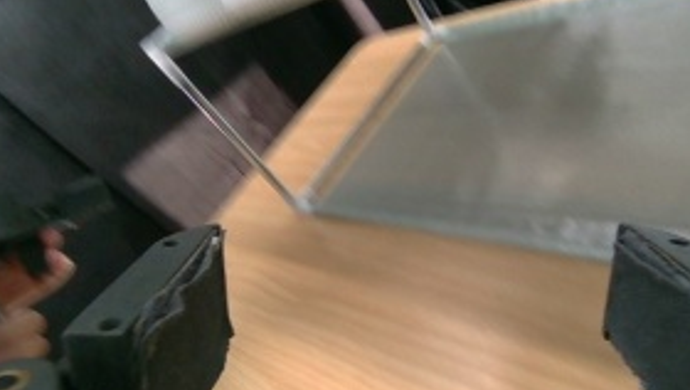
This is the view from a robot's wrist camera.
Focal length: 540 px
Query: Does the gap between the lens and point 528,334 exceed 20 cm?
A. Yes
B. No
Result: A. Yes
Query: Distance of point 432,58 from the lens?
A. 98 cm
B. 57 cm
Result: B. 57 cm
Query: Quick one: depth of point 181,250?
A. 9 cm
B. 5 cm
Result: A. 9 cm
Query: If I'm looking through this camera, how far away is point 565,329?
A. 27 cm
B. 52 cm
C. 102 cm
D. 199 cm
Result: A. 27 cm
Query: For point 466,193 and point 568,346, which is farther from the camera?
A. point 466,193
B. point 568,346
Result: A. point 466,193
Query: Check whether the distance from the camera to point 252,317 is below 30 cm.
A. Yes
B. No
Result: B. No
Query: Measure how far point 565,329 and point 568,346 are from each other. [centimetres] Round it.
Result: 1 cm
